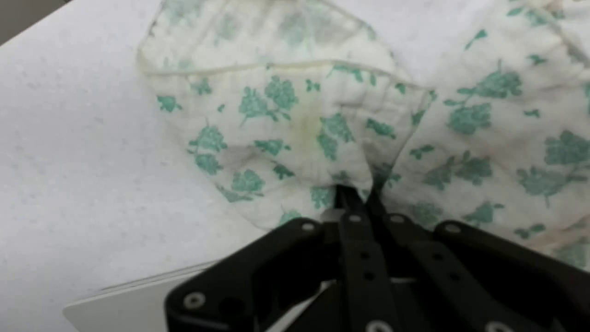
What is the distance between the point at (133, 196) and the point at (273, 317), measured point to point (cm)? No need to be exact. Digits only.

13

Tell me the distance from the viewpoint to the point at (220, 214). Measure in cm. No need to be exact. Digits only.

20

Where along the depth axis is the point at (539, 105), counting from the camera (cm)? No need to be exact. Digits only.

14

